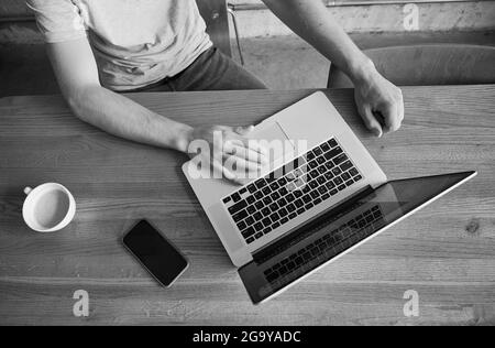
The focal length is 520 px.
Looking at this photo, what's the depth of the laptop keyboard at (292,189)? 90.4 cm.
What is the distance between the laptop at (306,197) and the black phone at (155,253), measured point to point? 27.4 cm.
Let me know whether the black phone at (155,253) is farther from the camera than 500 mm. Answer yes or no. Yes.
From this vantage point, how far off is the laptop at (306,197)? 89.5 cm.
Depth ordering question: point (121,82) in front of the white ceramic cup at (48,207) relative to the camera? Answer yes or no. No.
